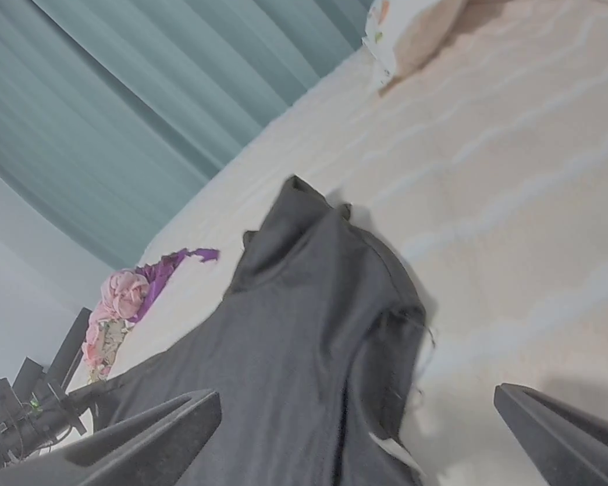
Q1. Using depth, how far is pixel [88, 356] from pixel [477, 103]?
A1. 0.927 meters

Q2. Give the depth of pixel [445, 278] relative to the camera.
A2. 0.155 meters

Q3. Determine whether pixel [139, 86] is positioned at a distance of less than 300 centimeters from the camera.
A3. yes

